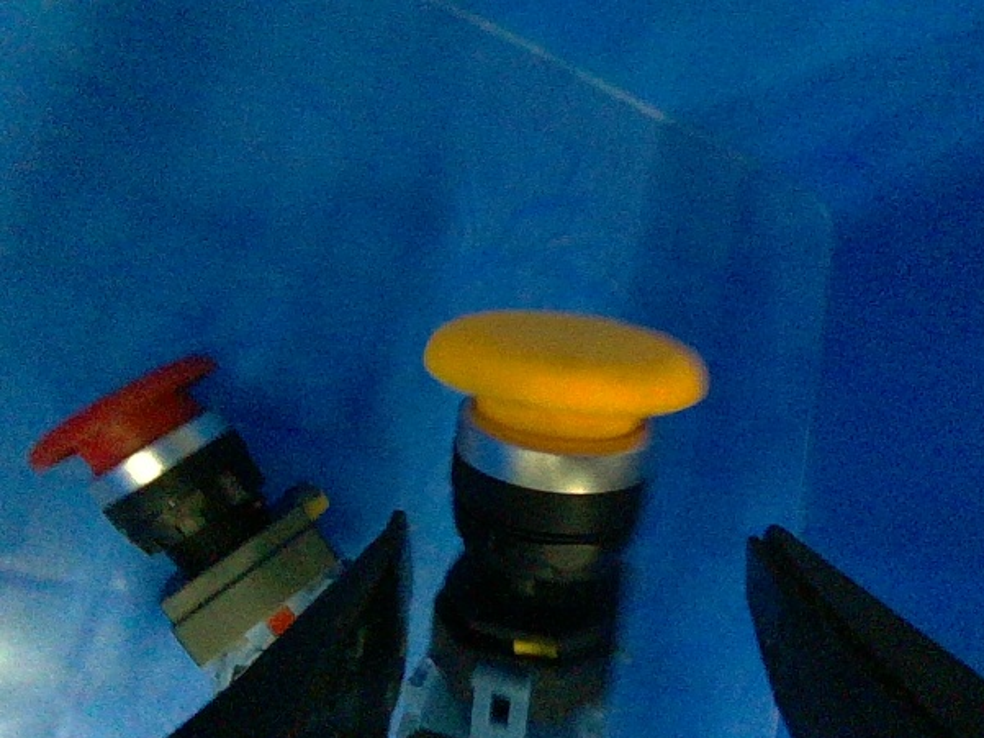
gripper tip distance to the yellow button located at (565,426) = 2 cm.
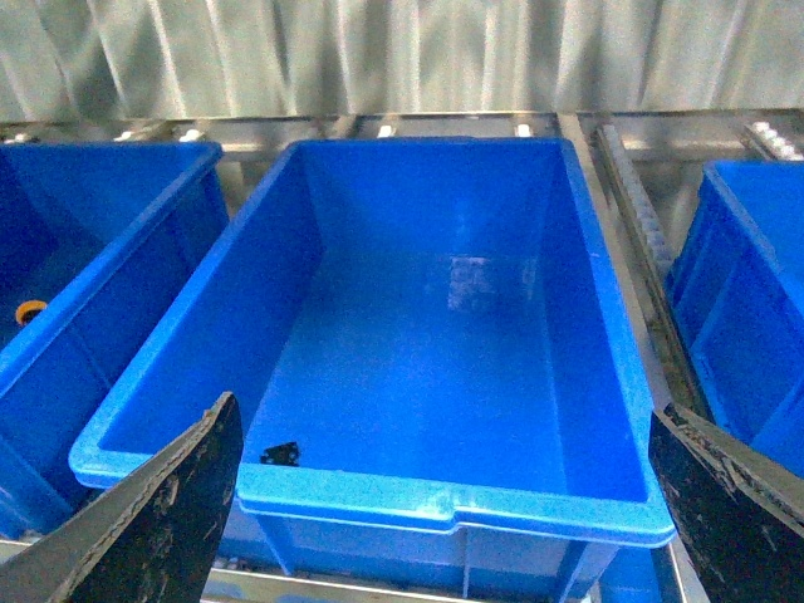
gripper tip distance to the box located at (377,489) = 19 cm.
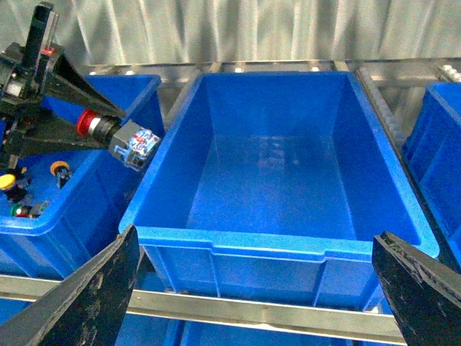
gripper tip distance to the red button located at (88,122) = 24 cm.
